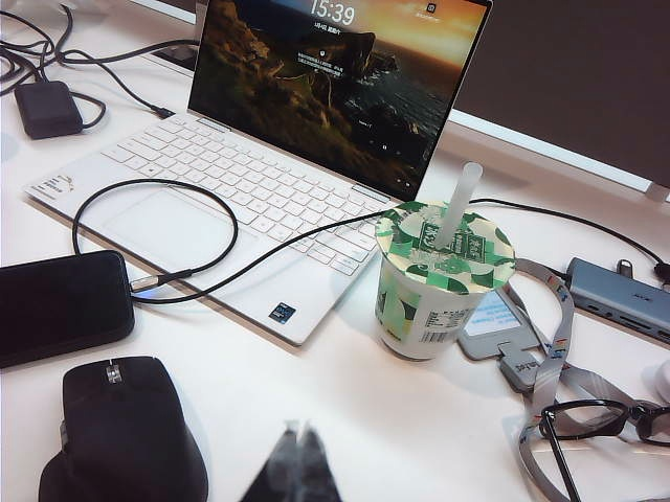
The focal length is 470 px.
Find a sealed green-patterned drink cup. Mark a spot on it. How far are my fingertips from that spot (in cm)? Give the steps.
Where the fingertips would meet: at (296, 434), depth ≈ 9.6 cm
Sealed green-patterned drink cup: at (434, 282), depth ≈ 28.1 cm
Ahead = object depth - fingertip depth = 28.1 - 9.6 = 18.5 cm
Right of the fingertips ≈ 6.4 cm
Down from the fingertips ≈ -1.7 cm
Distance = sqrt(ahead^2 + right^2 + down^2) = sqrt(18.5^2 + 6.4^2 + (-1.7)^2) = 19.6 cm
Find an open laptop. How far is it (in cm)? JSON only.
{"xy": [241, 177], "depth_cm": 48.3}
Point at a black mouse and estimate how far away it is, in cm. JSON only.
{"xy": [119, 428], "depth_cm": 24.7}
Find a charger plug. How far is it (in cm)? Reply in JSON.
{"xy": [147, 282], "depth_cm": 35.9}
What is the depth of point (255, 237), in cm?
41.9
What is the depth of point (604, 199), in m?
0.564
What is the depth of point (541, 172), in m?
0.592
